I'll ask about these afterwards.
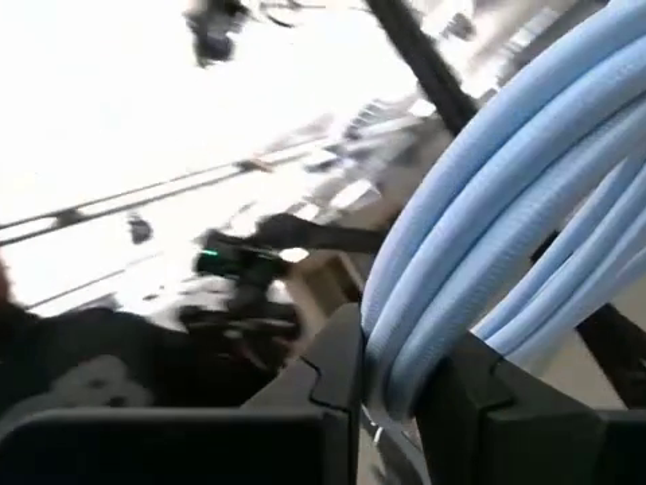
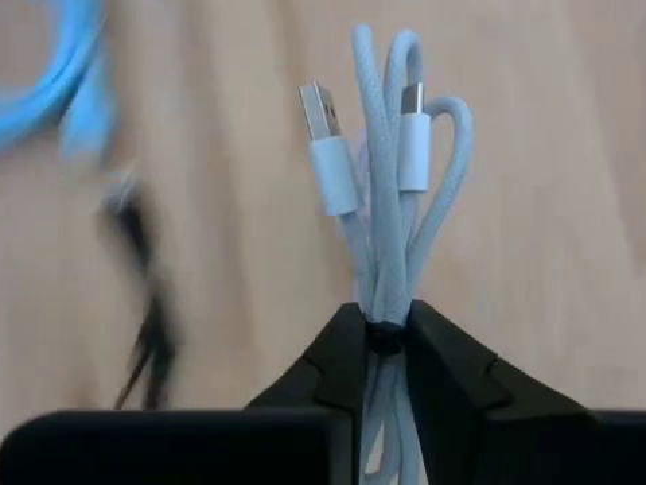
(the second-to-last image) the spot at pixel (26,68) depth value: 217 centimeters
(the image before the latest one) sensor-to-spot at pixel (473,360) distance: 7 centimeters
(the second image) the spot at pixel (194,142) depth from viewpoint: 24 centimeters
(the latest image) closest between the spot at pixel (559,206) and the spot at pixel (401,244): The spot at pixel (401,244)
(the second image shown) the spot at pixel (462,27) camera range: 22 centimeters
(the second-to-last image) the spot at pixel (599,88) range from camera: 7 centimeters
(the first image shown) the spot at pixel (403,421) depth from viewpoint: 9 centimeters
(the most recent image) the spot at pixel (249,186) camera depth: 23 centimeters
